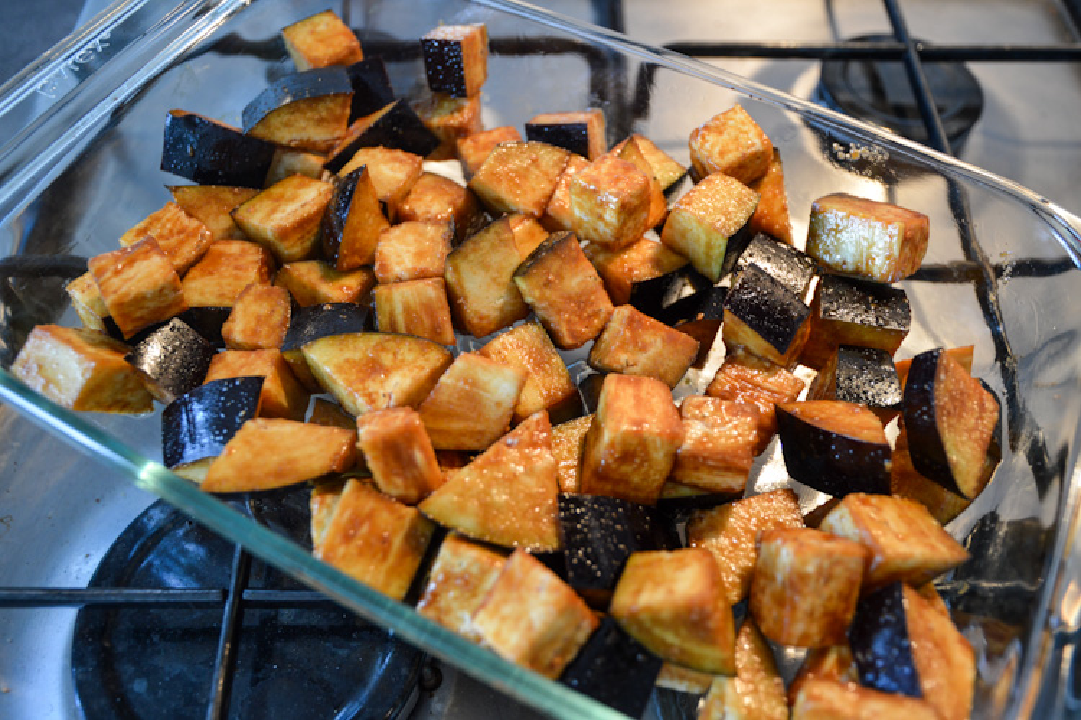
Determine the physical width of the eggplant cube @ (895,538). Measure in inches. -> 1 inch
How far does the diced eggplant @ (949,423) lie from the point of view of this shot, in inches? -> 10 inches
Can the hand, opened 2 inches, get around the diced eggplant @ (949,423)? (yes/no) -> Yes
